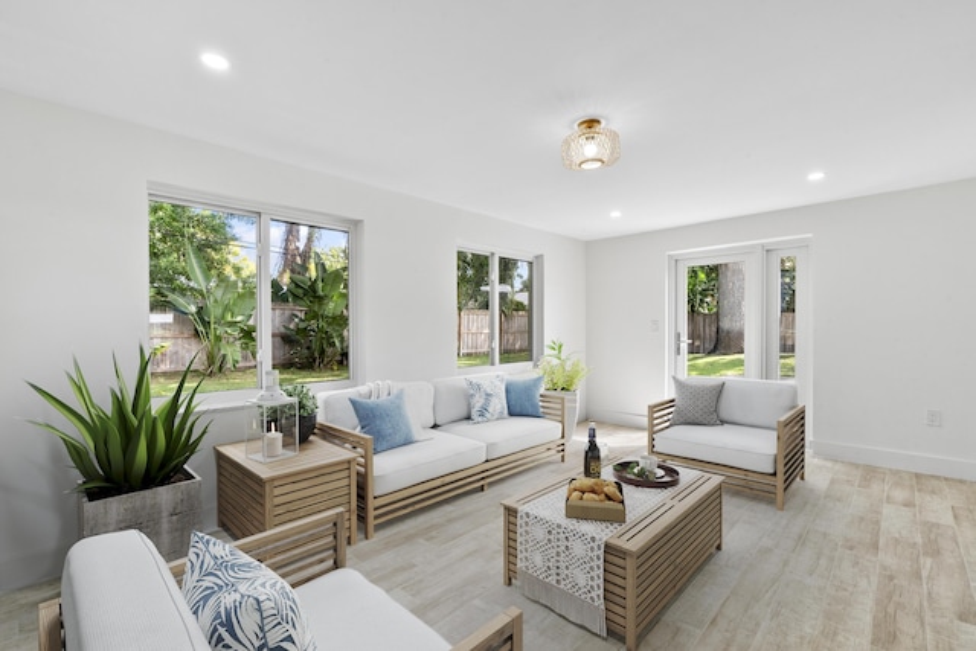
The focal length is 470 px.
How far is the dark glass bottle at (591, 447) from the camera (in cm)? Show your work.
Opposite edges: (594, 423), (591, 478)
True size ≈ 30.3 cm
Apparent size = √((594 - 591)² + (478 - 423)²) = 55 px
Depth = focal length × true size / apparent size = 470 × 30.3 / 55 = 258.9 cm
